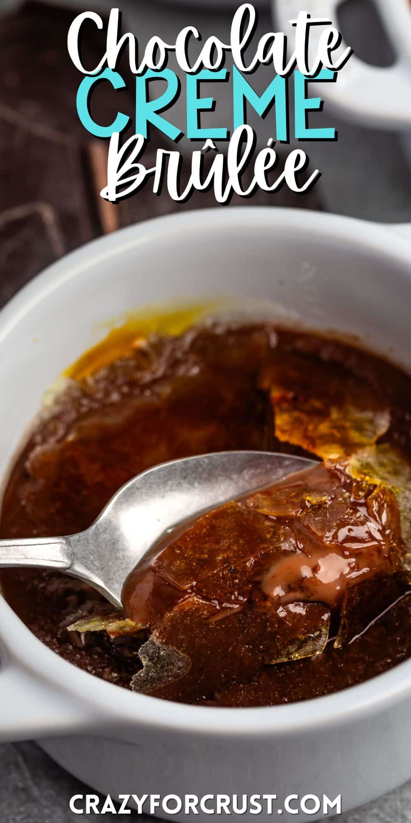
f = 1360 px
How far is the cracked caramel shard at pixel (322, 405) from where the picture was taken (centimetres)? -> approx. 26.4 cm
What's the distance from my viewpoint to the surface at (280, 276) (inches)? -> approx. 10.4 in
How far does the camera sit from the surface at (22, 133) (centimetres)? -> approx. 34.7 cm
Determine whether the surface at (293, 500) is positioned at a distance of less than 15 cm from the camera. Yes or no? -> no
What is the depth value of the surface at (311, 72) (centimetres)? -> approx. 29.8 cm
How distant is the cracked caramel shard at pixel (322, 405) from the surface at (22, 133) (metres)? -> approx. 0.128 m
